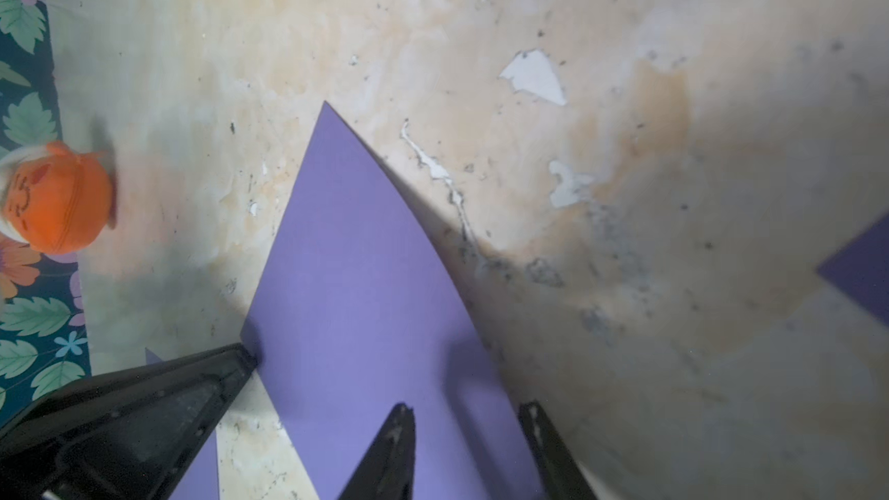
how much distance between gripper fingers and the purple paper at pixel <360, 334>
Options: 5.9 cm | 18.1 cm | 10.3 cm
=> 5.9 cm
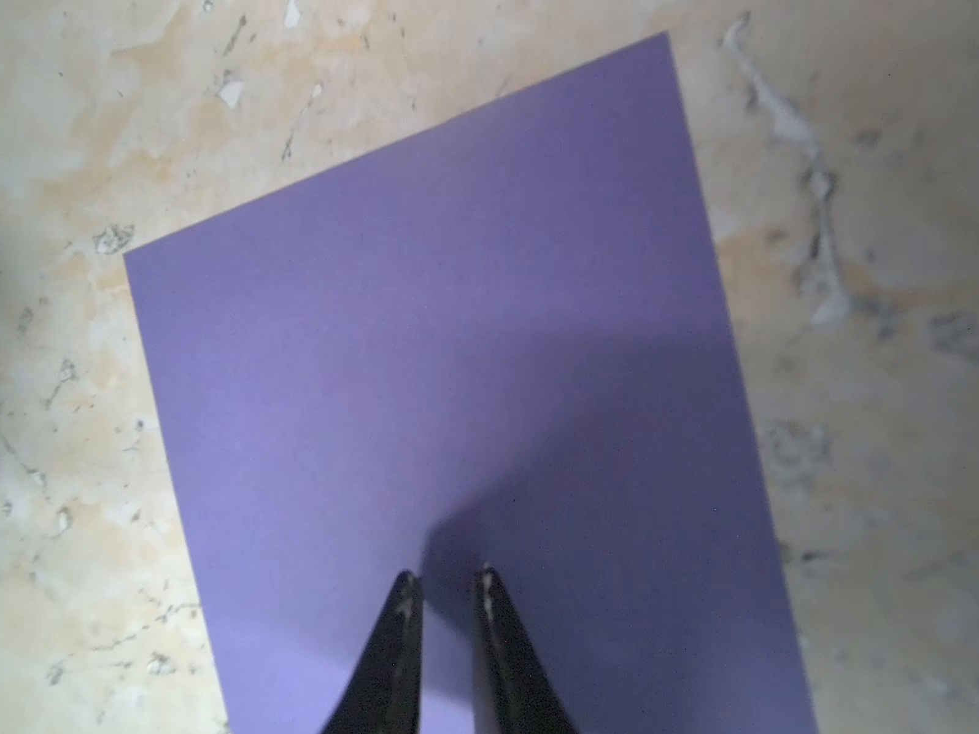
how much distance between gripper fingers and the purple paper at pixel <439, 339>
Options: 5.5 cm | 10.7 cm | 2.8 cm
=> 5.5 cm
